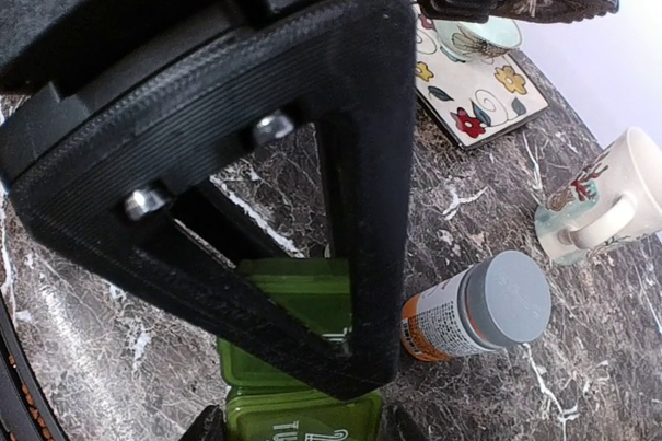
(1) Which way, right or left, should the view swing so the shot moves off the mug and onto the bottle at (476, 309)?
Solution: Left
(2) Which half of the photo would you search to find the mug, right or left?
Solution: Right
(3) If an object at the centre and the bottle at (476, 309) were listed from right to left, would the bottle at (476, 309) be listed after or before the centre object?
Solution: Before
